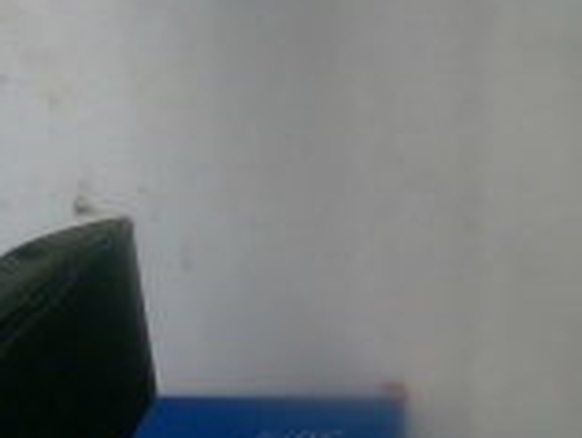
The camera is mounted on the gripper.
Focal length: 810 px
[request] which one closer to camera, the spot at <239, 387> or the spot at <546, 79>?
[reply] spot at <546, 79>
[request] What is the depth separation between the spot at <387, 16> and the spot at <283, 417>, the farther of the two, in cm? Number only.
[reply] 5
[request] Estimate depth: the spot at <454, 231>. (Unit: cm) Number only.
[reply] 28
